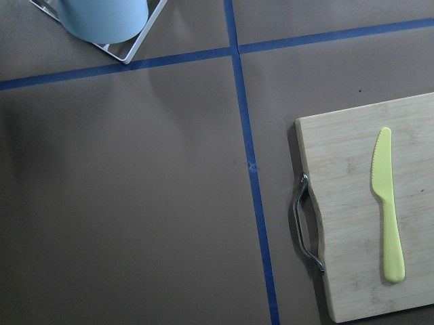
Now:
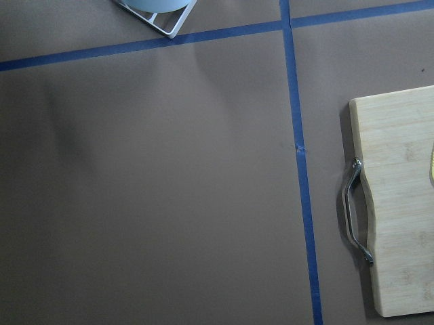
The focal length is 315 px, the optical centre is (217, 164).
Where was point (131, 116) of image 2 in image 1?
[89, 139]
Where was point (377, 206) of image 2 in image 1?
[324, 218]
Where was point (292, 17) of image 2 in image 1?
[240, 43]
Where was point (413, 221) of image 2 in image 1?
[358, 230]
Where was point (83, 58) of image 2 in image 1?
[40, 84]
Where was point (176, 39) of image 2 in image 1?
[131, 65]
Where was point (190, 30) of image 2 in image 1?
[144, 56]
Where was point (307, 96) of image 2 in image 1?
[256, 116]
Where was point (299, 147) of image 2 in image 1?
[251, 165]
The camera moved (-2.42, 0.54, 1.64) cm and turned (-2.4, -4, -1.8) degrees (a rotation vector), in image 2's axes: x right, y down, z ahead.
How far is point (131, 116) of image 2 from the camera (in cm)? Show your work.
Match in image 1: (89, 139)
Lens distortion: small
With the camera's turn undone = (89, 139) rotated by (2.4, 4, 1.8) degrees = (114, 123)
Disparity in x = 114 - 131 = -17 px
Pixels from centre = 114 - 217 = -103 px
Depth = (focal length * move right - pixels from centre * move ahead) / disparity = (315 * (-2.42) - (-103) * 1.64) / (-17) = (-762.3 - (-168.92)) / (-17) = -593.38 / (-17) = 34.9 cm
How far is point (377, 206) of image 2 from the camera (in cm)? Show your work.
Match in image 1: (324, 218)
Lens distortion: small
With the camera's turn undone = (324, 218) rotated by (2.4, 4, 1.8) degrees = (347, 209)
Disparity in x = 347 - 377 = -30 px
Pixels from centre = 347 - 217 = 130 px
Depth = (focal length * move right - pixels from centre * move ahead) / disparity = (315 * (-2.42) - 130 * 1.64) / (-30) = (-762.3 - 213.2) / (-30) = -975.5 / (-30) = 32.5 cm
